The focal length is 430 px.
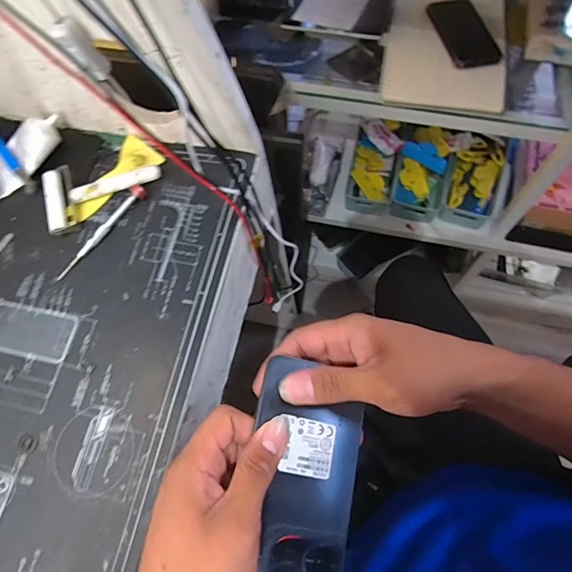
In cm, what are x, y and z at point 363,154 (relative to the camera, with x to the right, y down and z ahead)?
(17.3, -29.5, 94.9)

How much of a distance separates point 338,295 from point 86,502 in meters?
0.910

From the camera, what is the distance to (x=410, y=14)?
0.705 m

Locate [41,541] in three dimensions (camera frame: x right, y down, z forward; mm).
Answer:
(-200, 209, 353)

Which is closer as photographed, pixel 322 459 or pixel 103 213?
pixel 322 459

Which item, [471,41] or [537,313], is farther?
[537,313]

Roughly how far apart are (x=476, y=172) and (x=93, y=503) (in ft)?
2.957

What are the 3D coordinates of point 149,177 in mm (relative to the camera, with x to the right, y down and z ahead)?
(-144, -114, 448)

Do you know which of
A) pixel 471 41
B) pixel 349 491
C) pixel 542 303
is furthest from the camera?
pixel 542 303

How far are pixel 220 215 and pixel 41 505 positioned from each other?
0.995 feet

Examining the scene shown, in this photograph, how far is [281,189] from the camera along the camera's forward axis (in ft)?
2.345

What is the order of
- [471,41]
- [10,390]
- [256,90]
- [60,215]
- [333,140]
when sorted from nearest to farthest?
[10,390] → [60,215] → [256,90] → [471,41] → [333,140]

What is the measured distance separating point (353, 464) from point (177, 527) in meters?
0.121

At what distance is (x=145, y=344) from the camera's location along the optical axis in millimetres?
404

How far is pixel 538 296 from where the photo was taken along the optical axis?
45.03 inches

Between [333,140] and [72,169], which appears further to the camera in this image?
[333,140]

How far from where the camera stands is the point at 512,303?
1.140 metres

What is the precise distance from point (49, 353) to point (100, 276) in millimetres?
86

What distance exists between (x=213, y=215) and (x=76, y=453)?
0.254m

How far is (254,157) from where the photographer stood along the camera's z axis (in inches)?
18.30

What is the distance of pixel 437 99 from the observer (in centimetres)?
65.5

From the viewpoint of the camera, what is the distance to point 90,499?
1.178 ft

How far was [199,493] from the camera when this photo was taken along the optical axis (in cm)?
24.8
